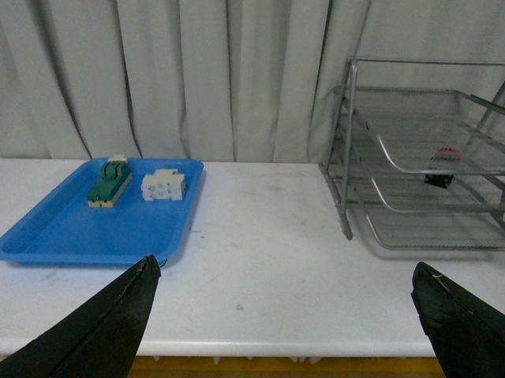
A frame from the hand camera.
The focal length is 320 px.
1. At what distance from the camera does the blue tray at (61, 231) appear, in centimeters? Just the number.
52.6
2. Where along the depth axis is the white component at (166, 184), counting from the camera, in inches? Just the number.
23.7
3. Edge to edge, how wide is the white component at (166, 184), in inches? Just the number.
3.2
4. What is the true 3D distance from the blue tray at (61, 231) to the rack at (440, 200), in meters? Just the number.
0.704
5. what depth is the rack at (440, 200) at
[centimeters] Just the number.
62.3
